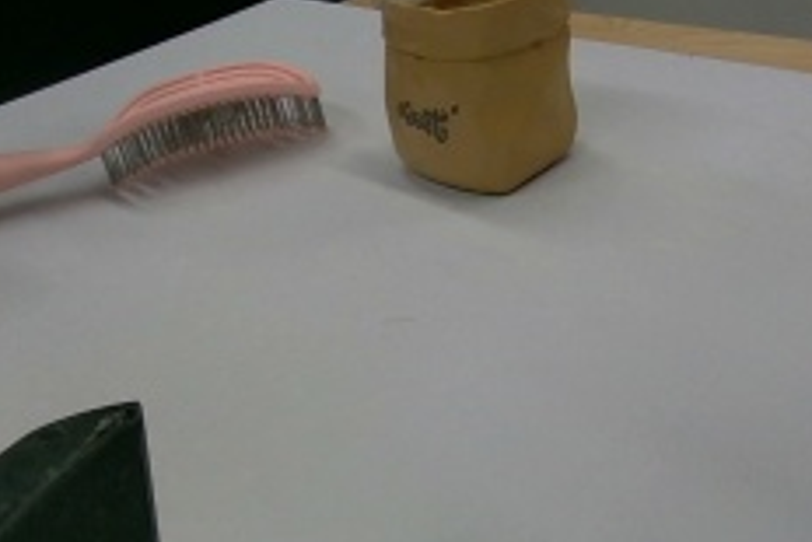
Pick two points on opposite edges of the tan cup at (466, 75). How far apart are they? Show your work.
True size ~ 7.6 cm
Endpoints: (385, 79), (567, 71)
Size in pixels = sqrt((567 - 385)**2 + (79 - 71)**2) = 182 px
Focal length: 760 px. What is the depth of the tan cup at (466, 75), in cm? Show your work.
Distance from the camera = focal length * true size / size in pixels = 760 * 7.6 / 182 = 31.7 cm
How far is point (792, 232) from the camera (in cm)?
27.2
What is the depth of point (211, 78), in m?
0.392
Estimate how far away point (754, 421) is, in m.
0.207
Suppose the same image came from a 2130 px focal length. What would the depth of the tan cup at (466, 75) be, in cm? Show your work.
Distance from the camera = focal length * true size / size in pixels = 2130 * 7.6 / 182 = 88.9 cm
